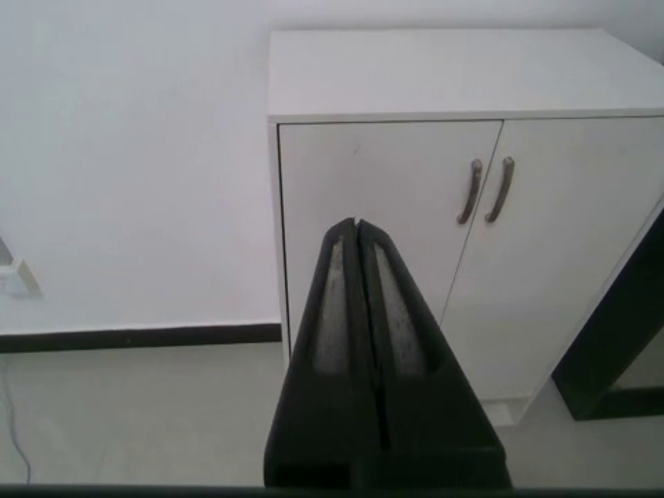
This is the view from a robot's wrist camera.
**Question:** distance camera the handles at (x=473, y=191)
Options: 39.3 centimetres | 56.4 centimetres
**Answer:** 56.4 centimetres

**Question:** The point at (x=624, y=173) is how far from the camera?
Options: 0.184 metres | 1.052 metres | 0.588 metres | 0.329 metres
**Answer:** 0.588 metres

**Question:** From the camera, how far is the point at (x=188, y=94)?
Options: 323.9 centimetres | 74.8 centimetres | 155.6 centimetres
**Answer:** 74.8 centimetres

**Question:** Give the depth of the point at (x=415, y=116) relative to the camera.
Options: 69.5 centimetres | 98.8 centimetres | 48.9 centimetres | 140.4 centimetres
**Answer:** 48.9 centimetres

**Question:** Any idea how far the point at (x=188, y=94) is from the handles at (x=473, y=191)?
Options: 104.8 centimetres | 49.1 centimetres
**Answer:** 49.1 centimetres

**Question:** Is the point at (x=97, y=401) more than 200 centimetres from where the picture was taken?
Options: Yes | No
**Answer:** No

